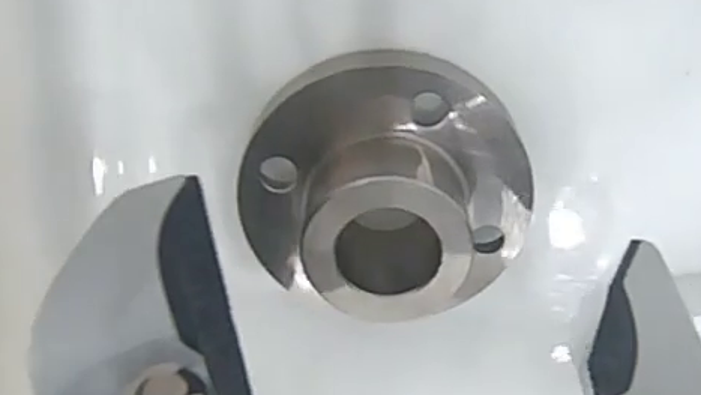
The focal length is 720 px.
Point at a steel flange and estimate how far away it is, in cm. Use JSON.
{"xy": [385, 191], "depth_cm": 11.6}
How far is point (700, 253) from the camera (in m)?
0.156
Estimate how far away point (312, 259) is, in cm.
12.1
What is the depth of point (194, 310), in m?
0.100
